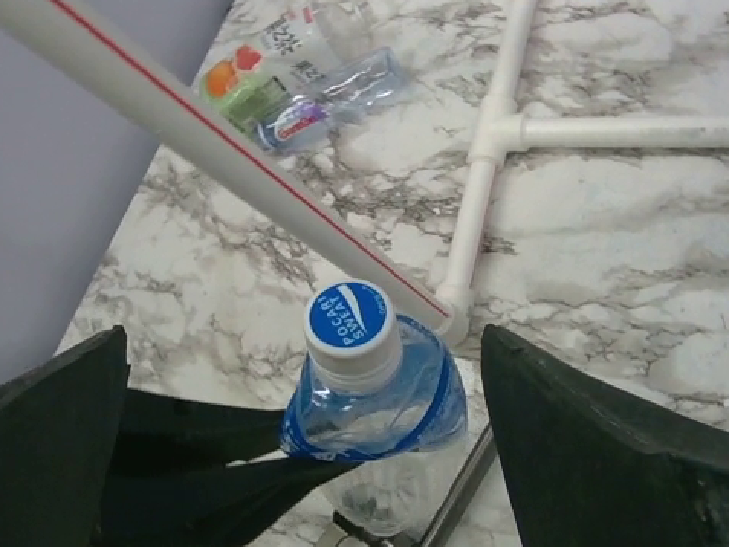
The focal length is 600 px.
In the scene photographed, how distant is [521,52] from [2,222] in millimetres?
644

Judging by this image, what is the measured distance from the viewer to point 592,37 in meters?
0.566

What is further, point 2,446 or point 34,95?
point 34,95

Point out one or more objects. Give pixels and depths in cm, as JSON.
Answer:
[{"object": "white-and-blue cap", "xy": [352, 318], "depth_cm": 18.6}]

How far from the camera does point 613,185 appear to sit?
50.7cm

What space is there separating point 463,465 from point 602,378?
0.412 feet

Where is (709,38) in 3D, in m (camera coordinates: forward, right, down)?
(0.512, 0.289, -0.197)

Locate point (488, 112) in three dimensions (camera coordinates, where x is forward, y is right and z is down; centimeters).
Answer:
(55.4, 11.3, -14.8)

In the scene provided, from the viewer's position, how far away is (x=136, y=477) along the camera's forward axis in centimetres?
22.2

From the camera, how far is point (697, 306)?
44.7cm

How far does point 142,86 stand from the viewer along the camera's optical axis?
0.214 metres

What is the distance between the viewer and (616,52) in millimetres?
549

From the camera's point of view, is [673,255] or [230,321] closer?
[673,255]

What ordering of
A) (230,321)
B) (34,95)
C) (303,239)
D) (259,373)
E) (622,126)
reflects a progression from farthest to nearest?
(34,95), (230,321), (259,373), (622,126), (303,239)

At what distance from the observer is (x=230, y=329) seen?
0.653m

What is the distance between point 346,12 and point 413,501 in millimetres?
529

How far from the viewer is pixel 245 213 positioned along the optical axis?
70.5 centimetres

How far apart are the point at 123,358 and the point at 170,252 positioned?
633 millimetres
